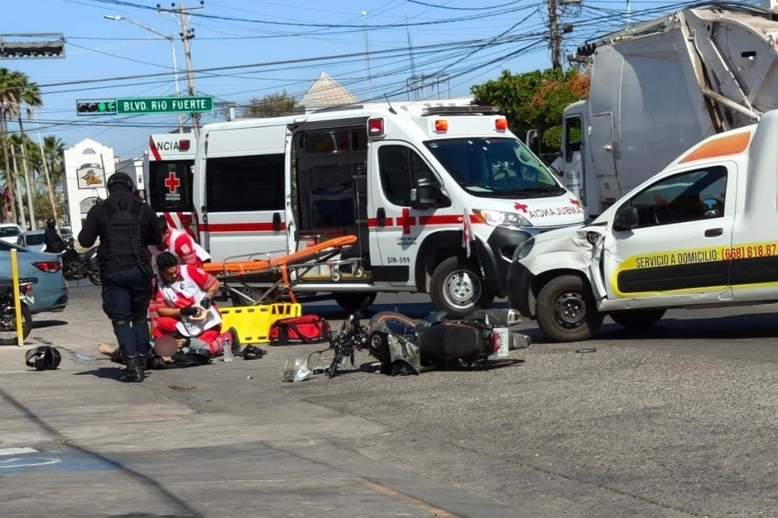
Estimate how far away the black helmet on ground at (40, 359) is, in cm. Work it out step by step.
Endpoints: (24, 357), (61, 357)
Real size ≈ 39.3 cm
Size in the image = 61 - 24 = 37 px
Focal length ≈ 1270 px
Distance = focal length × real size / size in the image = 1270 × 39.3 / 37 = 1348.9 cm
